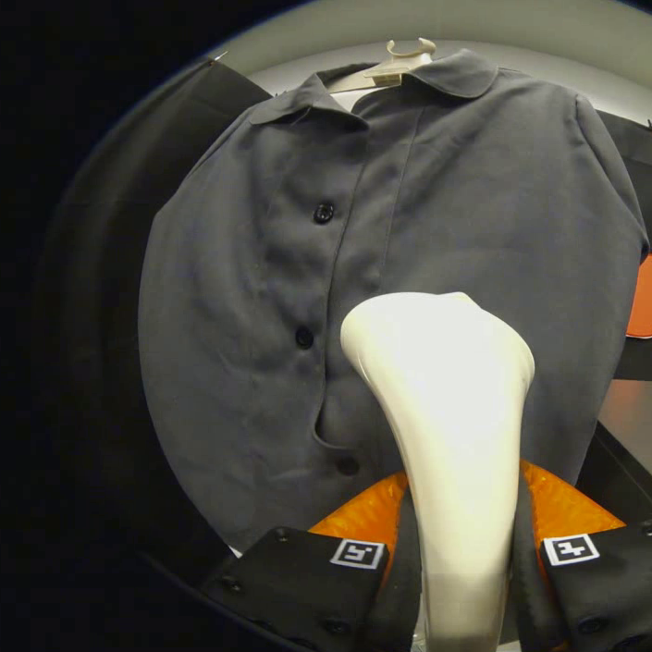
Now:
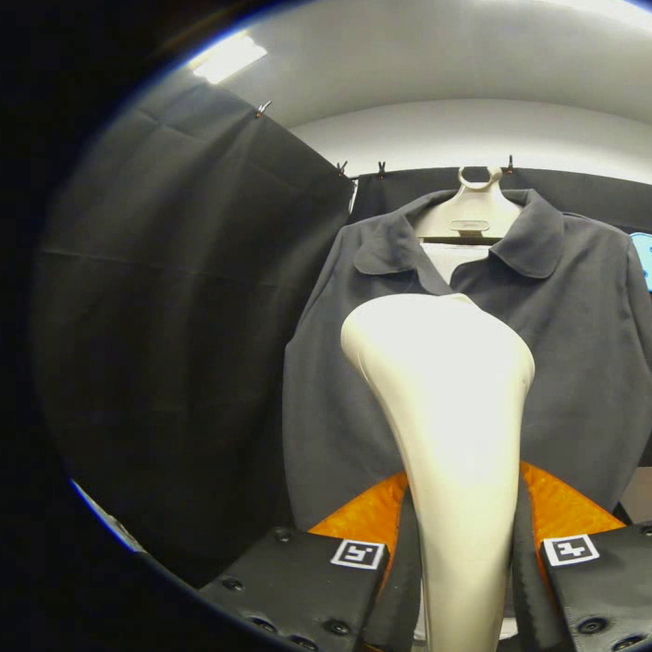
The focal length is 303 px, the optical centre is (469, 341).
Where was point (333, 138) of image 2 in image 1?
[282, 75]
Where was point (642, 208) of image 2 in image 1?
hidden
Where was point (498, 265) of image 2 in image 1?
[412, 89]
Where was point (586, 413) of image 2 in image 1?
[535, 251]
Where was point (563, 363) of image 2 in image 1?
[495, 183]
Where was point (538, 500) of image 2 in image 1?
on the gripper
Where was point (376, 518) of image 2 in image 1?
on the gripper
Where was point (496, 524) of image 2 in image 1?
on the gripper
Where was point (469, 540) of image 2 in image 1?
on the gripper
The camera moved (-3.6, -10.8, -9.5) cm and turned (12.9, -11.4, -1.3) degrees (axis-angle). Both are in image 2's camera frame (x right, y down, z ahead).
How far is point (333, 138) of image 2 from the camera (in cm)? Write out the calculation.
In image 1: (282, 75)
Lens distortion: too large to triangulate
Depth by eye ≈ 155.8 cm
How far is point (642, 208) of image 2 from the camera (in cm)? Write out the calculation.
In image 1: hidden, so can't triangulate
Depth by eye ≈ 98.4 cm
